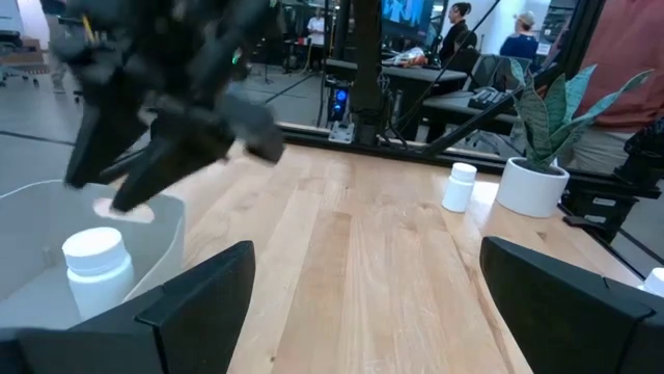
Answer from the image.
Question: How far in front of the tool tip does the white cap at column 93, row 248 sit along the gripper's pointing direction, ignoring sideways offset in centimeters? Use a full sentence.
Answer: Looking down the gripper's axis, the fingertips are behind the white cap at column 93, row 248 by 11.0 centimetres.

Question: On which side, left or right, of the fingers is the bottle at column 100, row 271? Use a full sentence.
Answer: For alignment with the bottle at column 100, row 271, the direction of travel is left.

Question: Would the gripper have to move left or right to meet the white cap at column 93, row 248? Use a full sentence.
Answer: The white cap at column 93, row 248 lies to the gripper's left.

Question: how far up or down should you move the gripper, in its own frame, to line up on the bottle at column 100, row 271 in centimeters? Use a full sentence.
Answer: Relative to where the jaws point in the wrist view, the bottle at column 100, row 271 is 7.8 centimetres down.

